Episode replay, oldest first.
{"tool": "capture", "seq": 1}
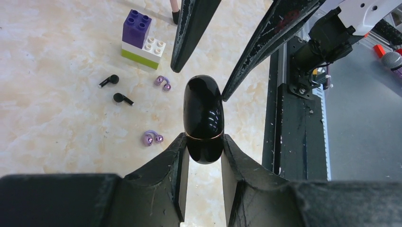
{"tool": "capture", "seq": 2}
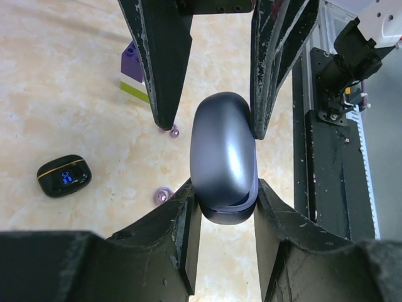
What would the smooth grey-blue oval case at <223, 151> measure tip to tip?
It's 6.0 centimeters long.
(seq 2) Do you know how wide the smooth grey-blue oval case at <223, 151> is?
3.0 centimeters
